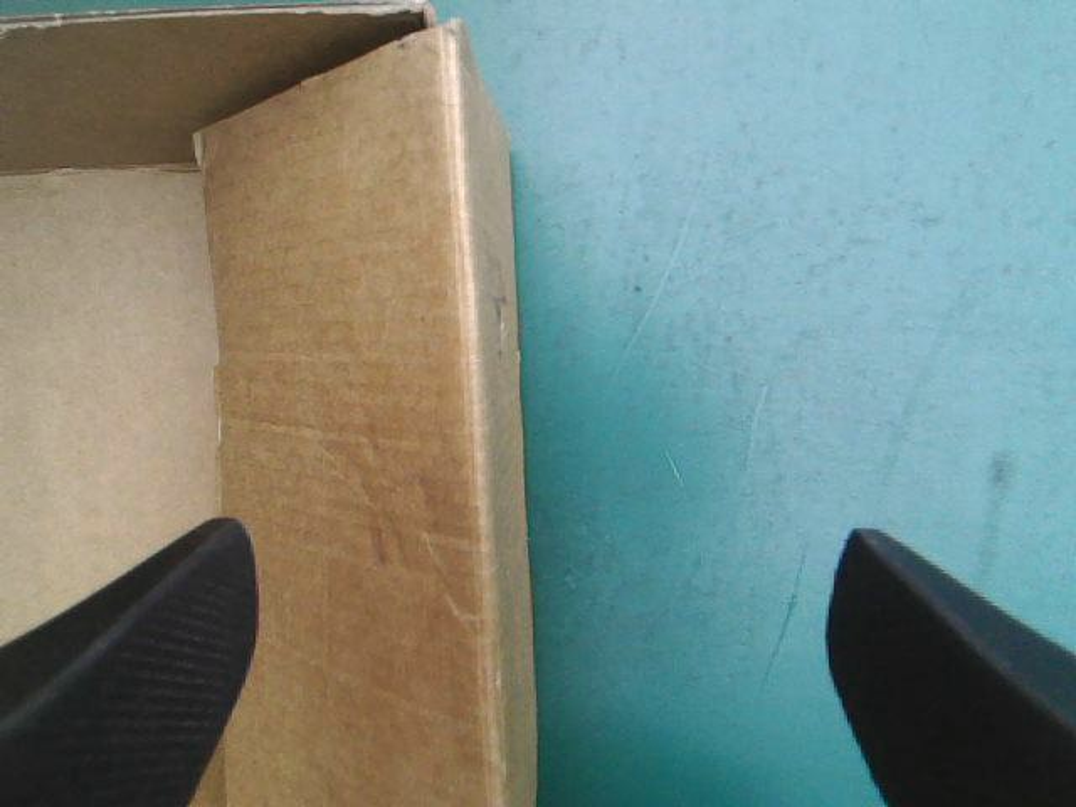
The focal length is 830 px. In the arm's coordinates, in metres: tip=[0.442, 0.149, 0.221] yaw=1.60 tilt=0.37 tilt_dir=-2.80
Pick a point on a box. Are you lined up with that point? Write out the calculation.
Box: pixel (259, 276)
Spot straight below the gripper: (590, 466)
Offset right in the image ≈ -0.076 m
Offset up in the image ≈ 0.051 m
Image right, in the arm's axes = (cos(yaw), sin(yaw)) = (cos(1.60), sin(1.60)) = (-0.029, 1.000)
Image up, in the arm's axes = (-sin(yaw), cos(yaw)) = (-1.000, -0.029)
Move = offset right · image right + offset up · image up = -0.076 · (-0.029, 1.000) + 0.051 · (-1.000, -0.029) = (-0.049, -0.077) m
New position = tip + move = (0.442, 0.149) + (-0.049, -0.077) = (0.393, 0.072) m
Length of the move = √((-0.049)² + (-0.077)²) = 0.091 m
Lined up (within 0.02 m)? 0.091 ≥ 0.02, so no
